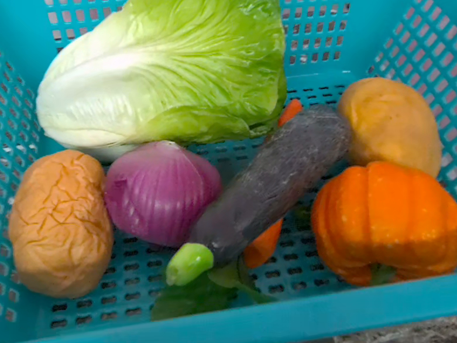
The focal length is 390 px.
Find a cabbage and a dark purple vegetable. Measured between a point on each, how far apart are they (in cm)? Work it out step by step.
Cabbage: at (175, 72), depth ≈ 25.0 cm
Dark purple vegetable: at (308, 145), depth ≈ 23.9 cm
Difference in the image plane ≈ 9.2 cm
Depth difference = 25.0 - 23.9 = 1.1 cm
Straight-line distance = sqrt(difference in the image plane^2 + depth difference^2) = sqrt(9.2^2 + 1.1^2) = 9.3 cm
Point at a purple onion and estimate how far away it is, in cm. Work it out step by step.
Pixel: (163, 184)
Opposite edges: (137, 235), (181, 148)
Span in the image = sqrt((181 - 137)^2 + (235 - 148)^2) = 97 px
Real span ≈ 5.4 cm
Depth = focal length * real span / span in the image = 390 * 5.4 / 97 = 21.7 cm
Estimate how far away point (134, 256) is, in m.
0.263
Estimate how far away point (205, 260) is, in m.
0.200
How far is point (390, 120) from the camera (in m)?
0.262
